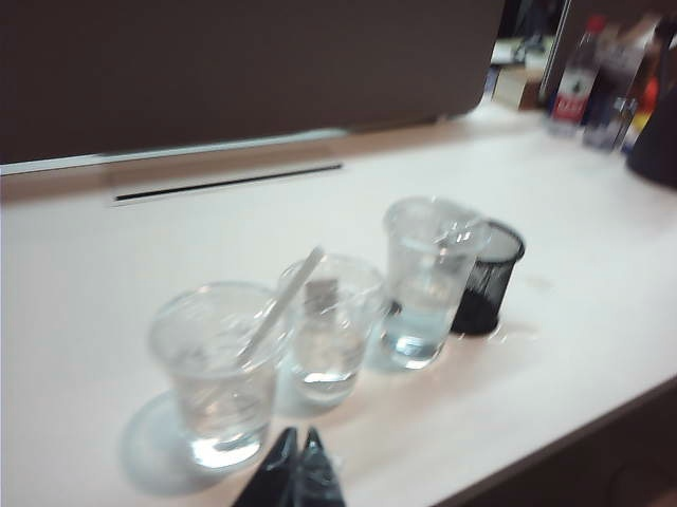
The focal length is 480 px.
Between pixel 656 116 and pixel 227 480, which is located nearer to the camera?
pixel 227 480

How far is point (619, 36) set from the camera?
997 millimetres

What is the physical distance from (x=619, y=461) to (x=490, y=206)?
3.166 feet

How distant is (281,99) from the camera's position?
34.13 inches

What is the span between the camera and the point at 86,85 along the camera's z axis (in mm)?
708

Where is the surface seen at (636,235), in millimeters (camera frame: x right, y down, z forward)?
(443, -30, 741)

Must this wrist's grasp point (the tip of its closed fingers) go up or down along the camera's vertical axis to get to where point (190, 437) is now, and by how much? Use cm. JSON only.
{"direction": "down", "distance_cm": 9.3}

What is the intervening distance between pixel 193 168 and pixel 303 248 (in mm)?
293

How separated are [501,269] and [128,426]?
0.364 meters

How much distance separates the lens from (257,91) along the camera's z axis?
0.836 metres

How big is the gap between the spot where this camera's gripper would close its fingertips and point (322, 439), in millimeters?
329

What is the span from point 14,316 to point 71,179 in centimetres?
31.7

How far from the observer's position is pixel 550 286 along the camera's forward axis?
0.612m

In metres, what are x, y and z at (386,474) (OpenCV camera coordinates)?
(0.031, 0.175, 0.382)

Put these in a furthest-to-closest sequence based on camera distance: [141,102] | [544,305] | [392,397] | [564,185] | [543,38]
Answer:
[543,38]
[564,185]
[141,102]
[544,305]
[392,397]

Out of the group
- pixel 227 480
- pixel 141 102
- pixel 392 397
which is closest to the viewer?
pixel 227 480

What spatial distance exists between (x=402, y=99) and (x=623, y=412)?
72.0cm

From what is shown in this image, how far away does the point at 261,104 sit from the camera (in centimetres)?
85.4

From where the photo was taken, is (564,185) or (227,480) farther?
(564,185)

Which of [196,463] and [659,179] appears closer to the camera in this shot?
[196,463]

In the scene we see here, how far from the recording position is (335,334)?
378mm

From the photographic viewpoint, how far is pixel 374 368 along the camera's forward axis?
0.472 m

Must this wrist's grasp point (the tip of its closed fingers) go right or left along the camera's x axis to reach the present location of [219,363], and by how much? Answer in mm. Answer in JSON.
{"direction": "left", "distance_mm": 72}

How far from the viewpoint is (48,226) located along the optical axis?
2.048ft

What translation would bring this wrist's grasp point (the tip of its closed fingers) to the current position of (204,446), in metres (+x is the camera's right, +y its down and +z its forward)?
(-0.093, 0.100, 0.252)

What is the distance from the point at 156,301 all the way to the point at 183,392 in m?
0.239

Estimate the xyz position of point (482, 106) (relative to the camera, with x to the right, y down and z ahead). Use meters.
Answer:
(0.349, -0.384, 1.243)
